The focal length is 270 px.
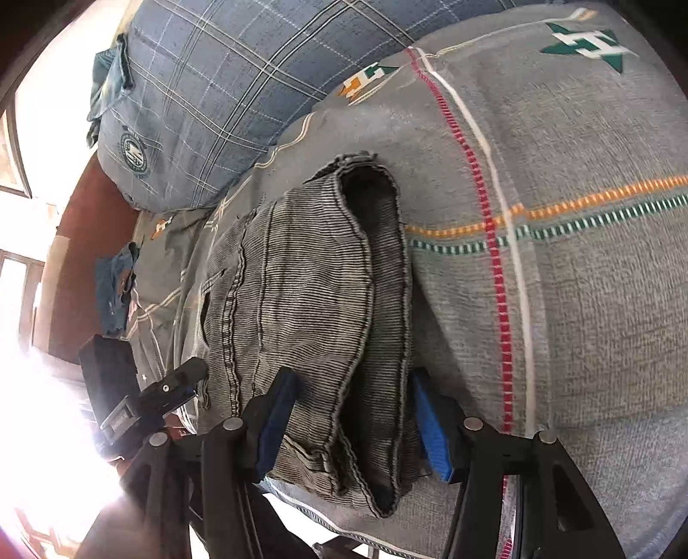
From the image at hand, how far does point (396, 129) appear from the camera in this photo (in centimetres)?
16.5

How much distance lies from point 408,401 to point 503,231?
0.087 m

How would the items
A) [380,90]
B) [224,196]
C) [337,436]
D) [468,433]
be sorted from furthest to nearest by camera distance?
[224,196] > [380,90] > [337,436] > [468,433]

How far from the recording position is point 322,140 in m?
0.240

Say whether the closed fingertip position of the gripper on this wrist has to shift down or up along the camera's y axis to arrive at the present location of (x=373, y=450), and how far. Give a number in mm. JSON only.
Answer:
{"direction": "down", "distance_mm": 31}

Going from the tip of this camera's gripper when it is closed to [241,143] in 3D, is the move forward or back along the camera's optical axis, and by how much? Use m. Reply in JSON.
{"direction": "forward", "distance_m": 0.272}

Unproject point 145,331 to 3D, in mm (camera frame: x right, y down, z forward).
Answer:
(-502, 78, 510)

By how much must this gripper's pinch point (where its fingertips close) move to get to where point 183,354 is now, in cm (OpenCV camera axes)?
(-35.3, 7.9, 35.2)

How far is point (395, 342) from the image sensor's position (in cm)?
11.2

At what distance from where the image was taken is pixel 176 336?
50.2 centimetres

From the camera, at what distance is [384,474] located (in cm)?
10.1

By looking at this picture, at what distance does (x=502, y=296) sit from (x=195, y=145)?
0.572m

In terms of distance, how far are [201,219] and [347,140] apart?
0.533m

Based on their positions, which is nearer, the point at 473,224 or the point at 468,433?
the point at 468,433

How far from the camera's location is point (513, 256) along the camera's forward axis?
3.85 inches

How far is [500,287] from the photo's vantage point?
0.101 metres

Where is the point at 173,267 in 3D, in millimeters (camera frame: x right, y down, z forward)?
(-433, -80, 551)

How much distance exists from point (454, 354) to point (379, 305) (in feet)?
0.135

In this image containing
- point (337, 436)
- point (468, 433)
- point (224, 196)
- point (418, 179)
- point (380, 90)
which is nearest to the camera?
point (468, 433)

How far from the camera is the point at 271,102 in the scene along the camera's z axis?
32.0cm

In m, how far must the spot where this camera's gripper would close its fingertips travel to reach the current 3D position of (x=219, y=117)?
0.480

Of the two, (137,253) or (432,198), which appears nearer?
(432,198)

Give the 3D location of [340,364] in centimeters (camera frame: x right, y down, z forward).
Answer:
(-0.3, 2.8, 11.2)

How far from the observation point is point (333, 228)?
12.6 centimetres

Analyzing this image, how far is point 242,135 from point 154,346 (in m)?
0.506

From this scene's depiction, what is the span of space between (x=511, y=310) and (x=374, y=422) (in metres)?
0.076

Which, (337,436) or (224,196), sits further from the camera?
(224,196)
